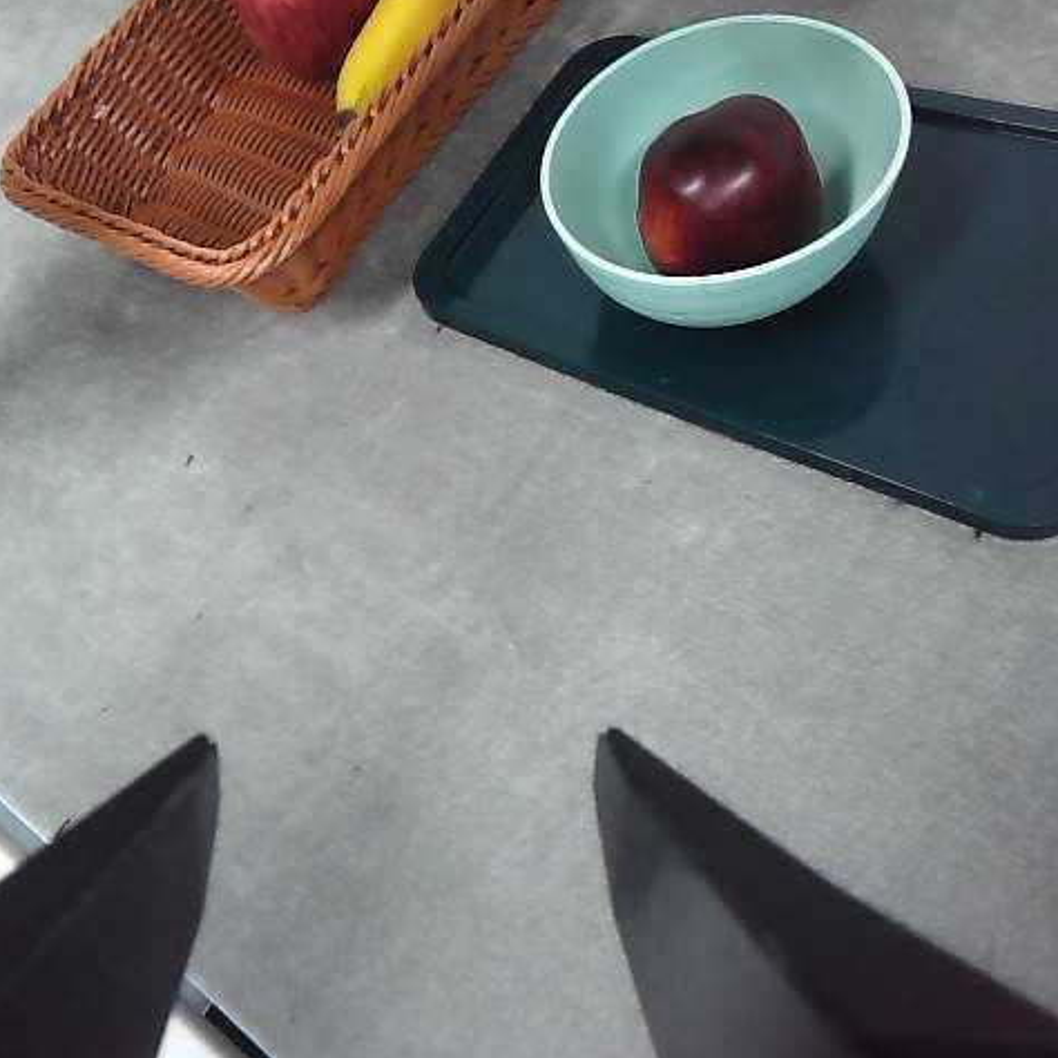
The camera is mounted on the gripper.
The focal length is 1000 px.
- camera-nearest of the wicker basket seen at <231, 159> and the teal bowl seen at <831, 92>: teal bowl
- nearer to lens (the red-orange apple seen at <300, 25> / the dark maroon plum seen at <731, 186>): dark maroon plum
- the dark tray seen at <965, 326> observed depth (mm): 342
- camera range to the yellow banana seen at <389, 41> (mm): 445
